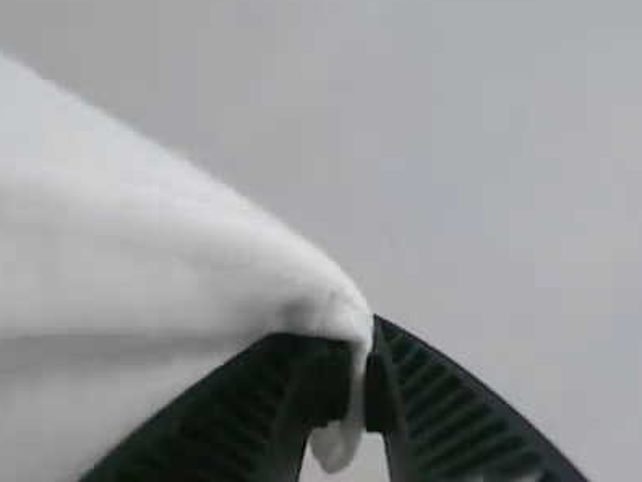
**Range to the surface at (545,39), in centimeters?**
29.3 cm

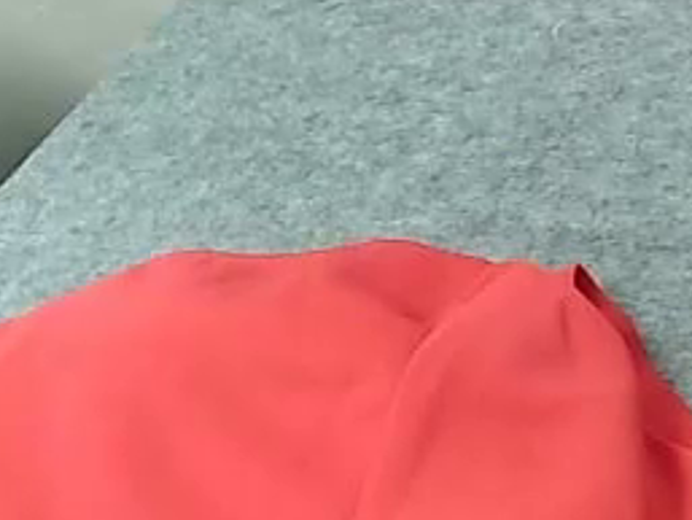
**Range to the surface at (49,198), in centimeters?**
49.5 cm

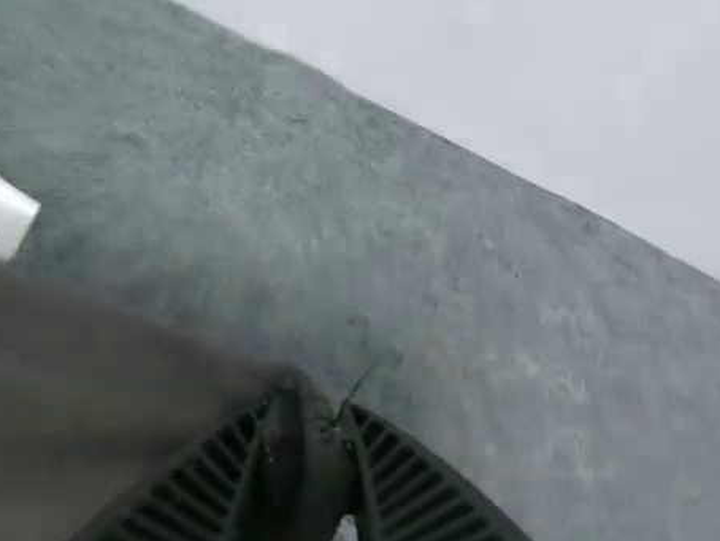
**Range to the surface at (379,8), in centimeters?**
39.0 cm

